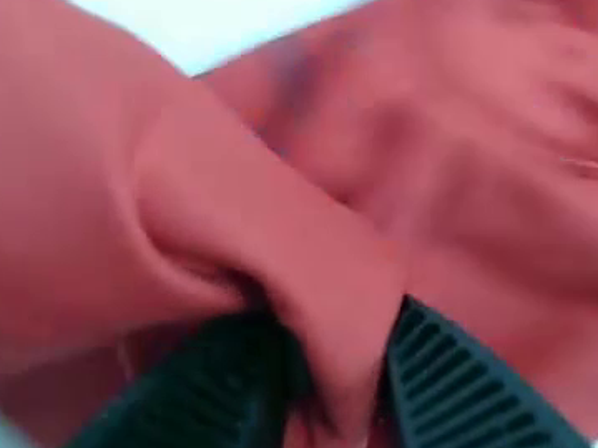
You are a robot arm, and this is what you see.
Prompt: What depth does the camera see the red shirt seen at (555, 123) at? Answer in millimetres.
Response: about 172 millimetres

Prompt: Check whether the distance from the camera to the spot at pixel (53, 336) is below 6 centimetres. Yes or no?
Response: no

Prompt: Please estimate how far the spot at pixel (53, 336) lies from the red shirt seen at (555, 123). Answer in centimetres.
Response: about 11.7 centimetres

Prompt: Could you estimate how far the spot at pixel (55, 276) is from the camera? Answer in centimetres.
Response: about 12.1 centimetres

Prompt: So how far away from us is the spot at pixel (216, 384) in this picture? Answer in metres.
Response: about 0.105 metres

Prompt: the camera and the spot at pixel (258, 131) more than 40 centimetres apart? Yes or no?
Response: no

